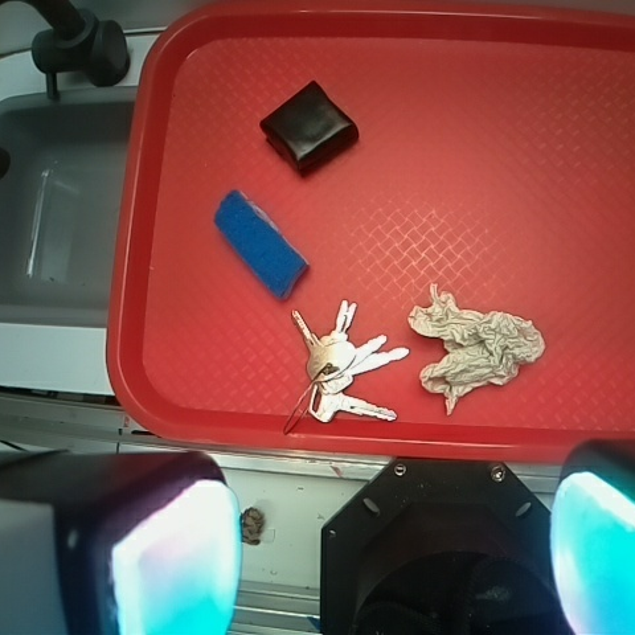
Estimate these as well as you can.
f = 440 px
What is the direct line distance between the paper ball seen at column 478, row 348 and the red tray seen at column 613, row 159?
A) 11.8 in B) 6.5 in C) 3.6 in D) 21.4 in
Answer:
B
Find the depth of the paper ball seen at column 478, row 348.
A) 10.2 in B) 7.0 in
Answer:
A
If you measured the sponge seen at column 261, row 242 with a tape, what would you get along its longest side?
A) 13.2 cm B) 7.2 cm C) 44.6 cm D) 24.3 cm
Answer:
B
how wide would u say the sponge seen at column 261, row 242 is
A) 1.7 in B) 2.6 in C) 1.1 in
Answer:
C
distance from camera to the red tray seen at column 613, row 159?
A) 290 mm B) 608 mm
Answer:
A
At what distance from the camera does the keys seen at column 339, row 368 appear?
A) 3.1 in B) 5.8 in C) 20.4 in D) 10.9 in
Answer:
D
